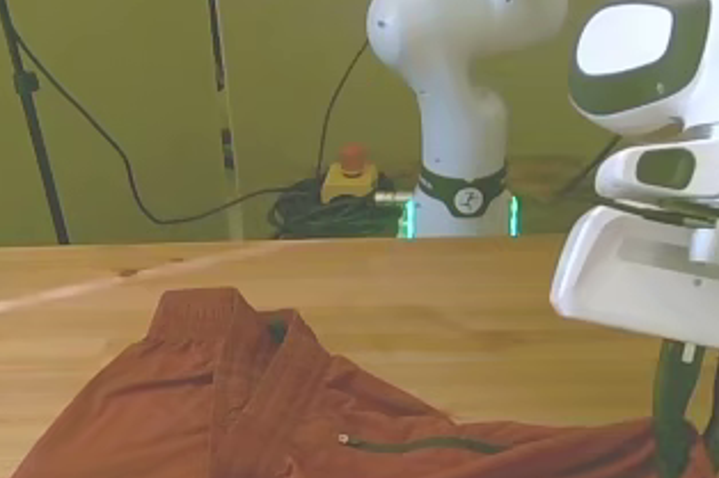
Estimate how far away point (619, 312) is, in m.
0.526
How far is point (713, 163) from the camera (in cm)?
50.1
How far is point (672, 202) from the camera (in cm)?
52.1
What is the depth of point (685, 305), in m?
0.521
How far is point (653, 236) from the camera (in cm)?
52.6
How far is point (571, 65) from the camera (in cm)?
58.9
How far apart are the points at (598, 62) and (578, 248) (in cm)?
13.0
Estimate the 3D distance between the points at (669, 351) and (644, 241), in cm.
6.7
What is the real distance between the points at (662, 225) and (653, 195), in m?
0.019
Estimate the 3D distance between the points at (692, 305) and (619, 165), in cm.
9.2
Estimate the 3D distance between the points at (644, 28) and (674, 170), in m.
0.098
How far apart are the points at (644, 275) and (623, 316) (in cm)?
2.7
